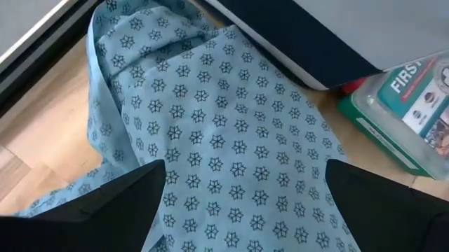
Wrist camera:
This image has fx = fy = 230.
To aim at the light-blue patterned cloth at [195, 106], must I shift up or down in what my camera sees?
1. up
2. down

1. up

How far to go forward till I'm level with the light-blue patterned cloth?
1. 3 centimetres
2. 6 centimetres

2. 6 centimetres

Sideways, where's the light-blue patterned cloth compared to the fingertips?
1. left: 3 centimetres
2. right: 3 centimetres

1. left: 3 centimetres

